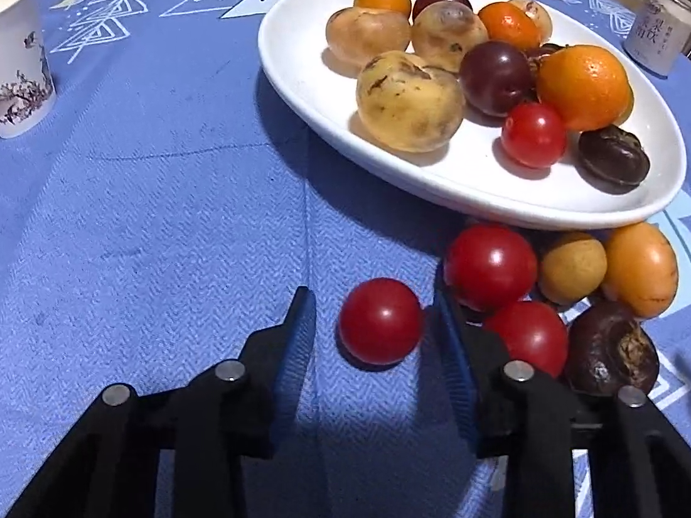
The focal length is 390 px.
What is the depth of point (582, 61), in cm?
15.1
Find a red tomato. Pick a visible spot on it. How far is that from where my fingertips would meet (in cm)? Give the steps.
Where the fingertips would meet: pixel (372, 304), depth ≈ 13.1 cm
Red tomato: pixel (380, 321), depth ≈ 10.6 cm
Ahead = object depth - fingertip depth = 10.6 - 13.1 = -2.5 cm
Right of the fingertips ≈ 0.2 cm
Down from the fingertips ≈ -0.2 cm
Straight-line distance = √(ahead² + right² + down²) = √((-2.5)² + 0.2² + (-0.2)²) = 2.5 cm
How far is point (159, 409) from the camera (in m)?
0.066
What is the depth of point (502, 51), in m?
0.173
